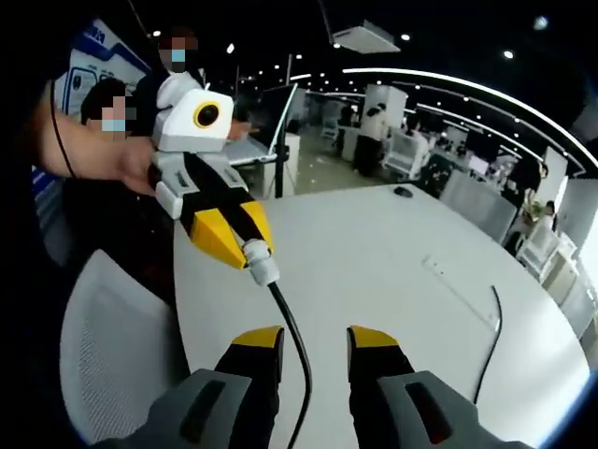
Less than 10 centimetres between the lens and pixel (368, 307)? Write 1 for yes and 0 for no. 0
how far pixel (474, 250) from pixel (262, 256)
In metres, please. 0.802 metres.
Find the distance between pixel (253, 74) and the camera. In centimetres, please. 362.1 centimetres.
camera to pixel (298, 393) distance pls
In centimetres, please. 20.7 centimetres.
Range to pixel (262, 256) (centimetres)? 12.4 centimetres.
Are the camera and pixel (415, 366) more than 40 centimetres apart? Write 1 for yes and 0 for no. 0
